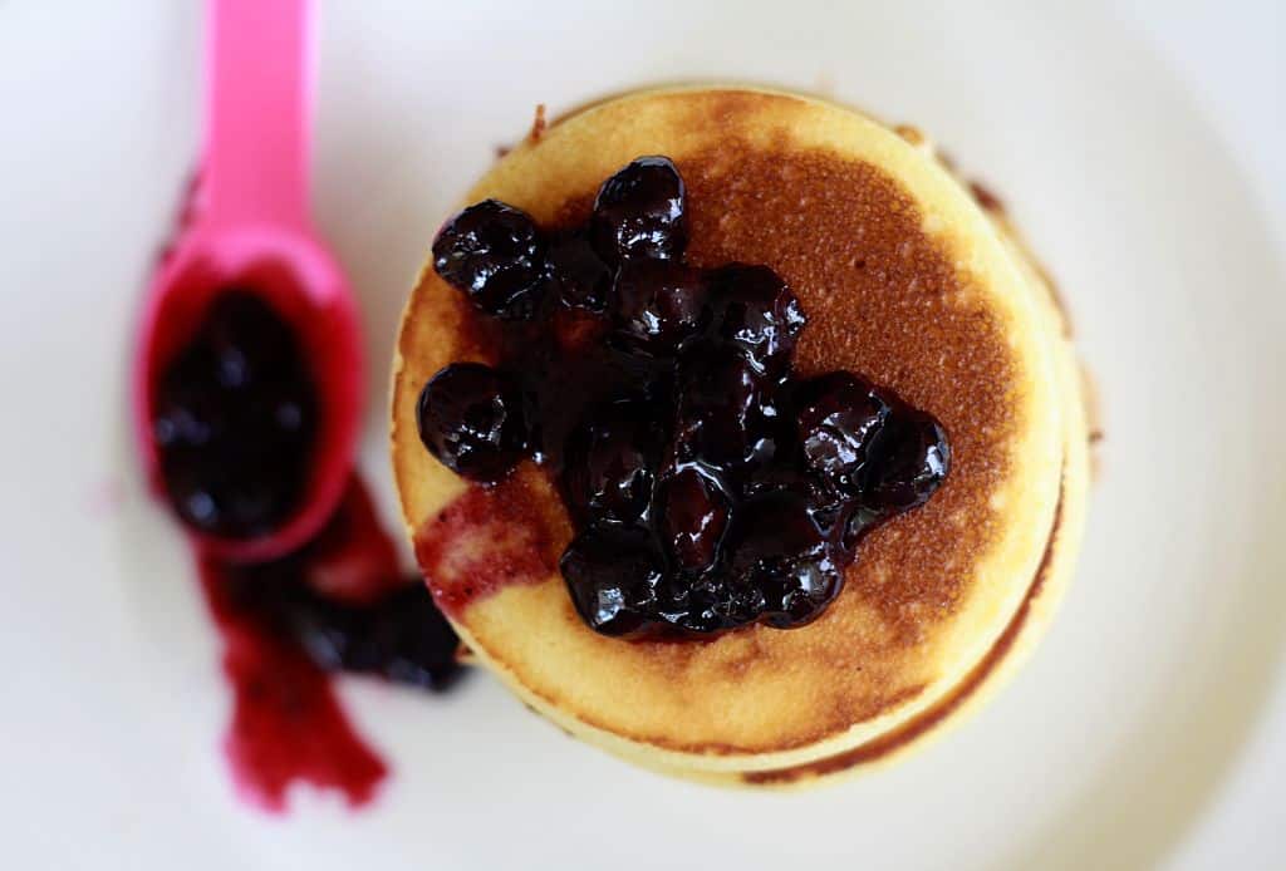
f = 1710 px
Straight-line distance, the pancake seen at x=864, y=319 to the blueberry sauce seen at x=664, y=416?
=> about 3.1 centimeters
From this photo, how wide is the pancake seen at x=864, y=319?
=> about 8.6 centimeters
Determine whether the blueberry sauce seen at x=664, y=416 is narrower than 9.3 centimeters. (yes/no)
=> yes
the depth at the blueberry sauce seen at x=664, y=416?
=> about 19.9 centimeters
